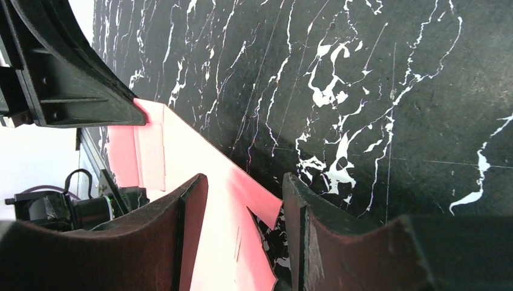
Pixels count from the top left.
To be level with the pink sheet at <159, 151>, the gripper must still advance 7 cm.
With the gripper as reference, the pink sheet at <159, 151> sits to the left.
